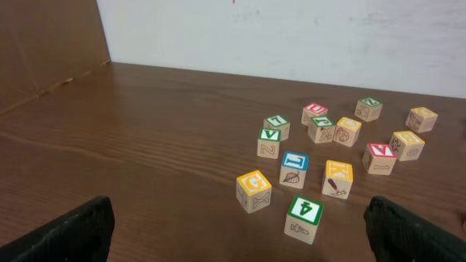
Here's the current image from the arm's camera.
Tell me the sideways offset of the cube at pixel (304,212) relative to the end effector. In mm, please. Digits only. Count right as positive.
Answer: 67
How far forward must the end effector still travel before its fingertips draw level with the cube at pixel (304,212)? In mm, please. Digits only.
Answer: 121
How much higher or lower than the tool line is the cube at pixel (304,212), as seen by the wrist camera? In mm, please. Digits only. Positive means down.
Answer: 125
